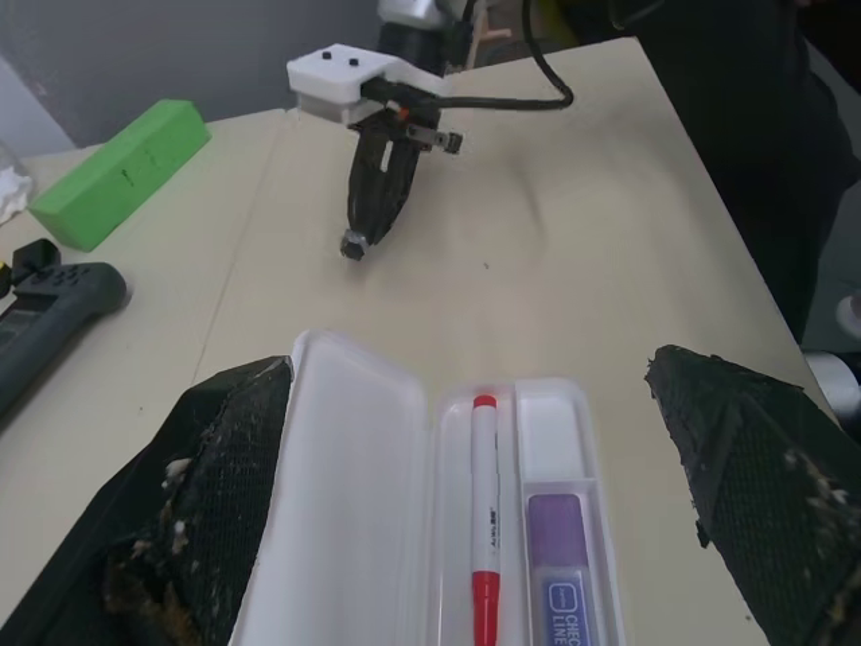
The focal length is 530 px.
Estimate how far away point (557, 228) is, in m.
0.39
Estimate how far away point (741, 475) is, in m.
0.07
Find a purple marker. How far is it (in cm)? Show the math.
Pixel: (563, 615)
Edges: (532, 575), (588, 567)
Apparent size = √((588 - 532)² + (575 - 567)²) = 57 px
Physical size ≈ 2.5 cm
Distance = focal length · physical size / apparent size = 530 · 2.5 / 57 = 23.2 cm
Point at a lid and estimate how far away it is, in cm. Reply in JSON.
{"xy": [339, 578], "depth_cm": 22.5}
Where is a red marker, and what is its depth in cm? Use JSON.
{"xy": [486, 467], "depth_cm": 28.0}
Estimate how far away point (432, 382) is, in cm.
32.4
